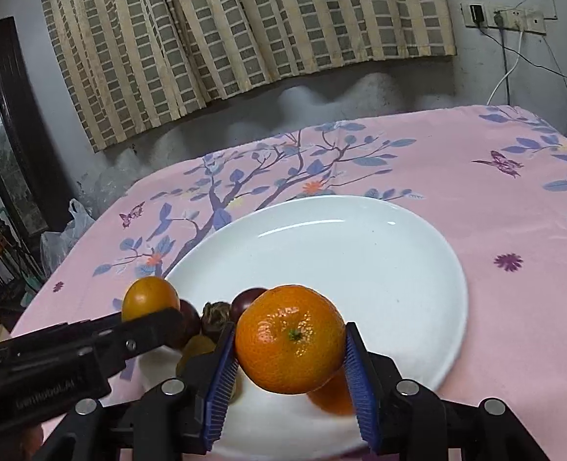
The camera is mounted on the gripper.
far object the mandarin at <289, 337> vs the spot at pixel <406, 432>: mandarin at <289, 337>
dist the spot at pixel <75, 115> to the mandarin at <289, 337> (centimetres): 155.5
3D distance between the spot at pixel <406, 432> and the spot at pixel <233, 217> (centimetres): 35.5
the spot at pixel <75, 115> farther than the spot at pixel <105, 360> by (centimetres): 102.0
